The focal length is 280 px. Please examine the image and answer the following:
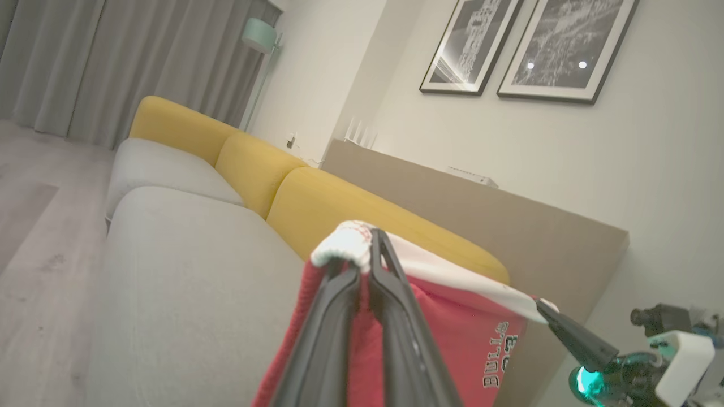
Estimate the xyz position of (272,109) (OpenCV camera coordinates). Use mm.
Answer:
(-848, -1014, 2598)

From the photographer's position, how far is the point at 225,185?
5.407 feet

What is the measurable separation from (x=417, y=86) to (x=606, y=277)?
1.473 meters

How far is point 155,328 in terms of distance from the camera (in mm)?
471

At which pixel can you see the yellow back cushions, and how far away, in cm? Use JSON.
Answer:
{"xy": [350, 203], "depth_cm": 108.8}

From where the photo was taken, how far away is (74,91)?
7.494 ft

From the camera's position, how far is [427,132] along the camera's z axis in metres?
1.633

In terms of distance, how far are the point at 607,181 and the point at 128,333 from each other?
1433 millimetres

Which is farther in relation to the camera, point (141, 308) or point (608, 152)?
point (608, 152)

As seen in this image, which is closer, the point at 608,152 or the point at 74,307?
the point at 74,307

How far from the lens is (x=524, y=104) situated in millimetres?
1268

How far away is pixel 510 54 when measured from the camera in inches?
53.70

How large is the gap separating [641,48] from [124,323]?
1776 millimetres

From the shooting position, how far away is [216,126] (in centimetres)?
231.7

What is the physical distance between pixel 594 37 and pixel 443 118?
2.356ft

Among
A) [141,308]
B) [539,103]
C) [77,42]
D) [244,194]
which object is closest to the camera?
[141,308]

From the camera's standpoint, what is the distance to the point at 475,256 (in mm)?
765

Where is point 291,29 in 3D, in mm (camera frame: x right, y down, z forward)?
(-731, -1913, 2766)
